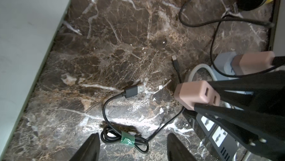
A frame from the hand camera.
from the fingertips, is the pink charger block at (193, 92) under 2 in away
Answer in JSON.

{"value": false}

